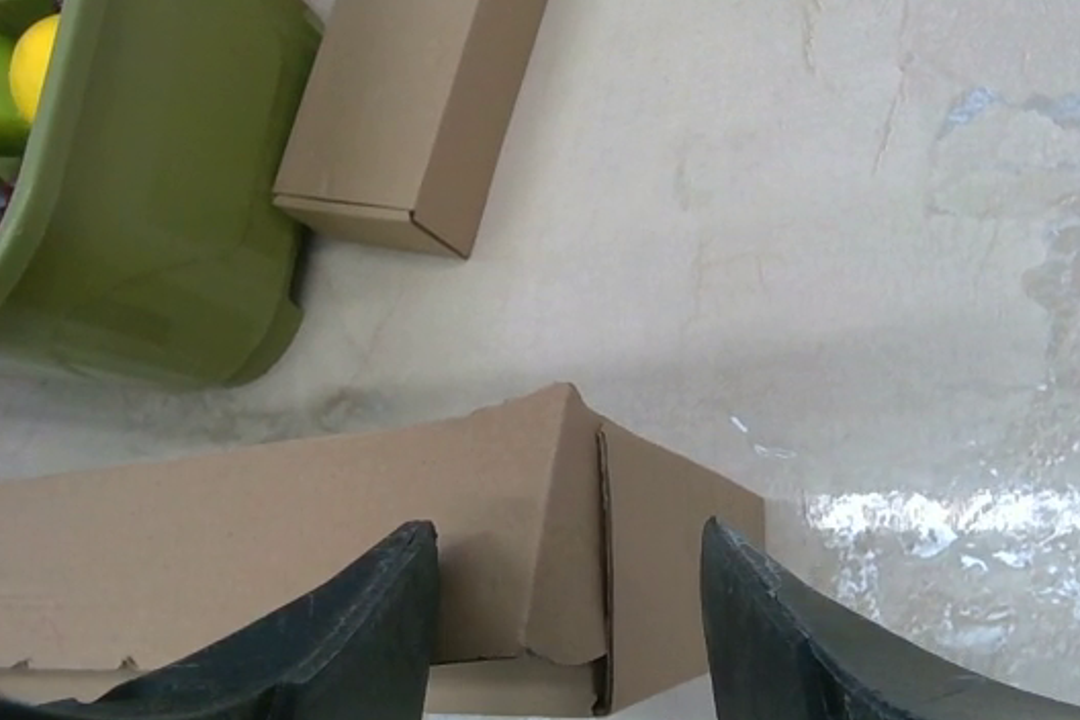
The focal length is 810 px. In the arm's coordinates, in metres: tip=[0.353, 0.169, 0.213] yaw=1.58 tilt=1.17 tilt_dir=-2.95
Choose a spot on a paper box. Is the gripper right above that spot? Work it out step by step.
Paper box: at (393, 146)
Going straight down, the gripper lands at: (597, 549)
Error right in the picture ≈ -0.151 m
Error up in the picture ≈ 0.210 m
Picture right, in the arm's axes = (cos(yaw), sin(yaw)) = (cos(1.58), sin(1.58)) = (-0.009, 1.000)
Picture up, in the arm's axes = (-sin(yaw), cos(yaw)) = (-1.000, -0.009)
Move = error right * picture right + error up * picture up = -0.151 * (-0.009, 1.000) + 0.210 * (-1.000, -0.009) = (-0.209, -0.153) m
New position = tip + move = (0.353, 0.169) + (-0.209, -0.153) = (0.144, 0.016) m
Length of the move = sqrt((-0.209)^2 + (-0.153)^2) = 0.259 m
Lined up (within 0.02 m)? 0.259 >= 0.02, so no
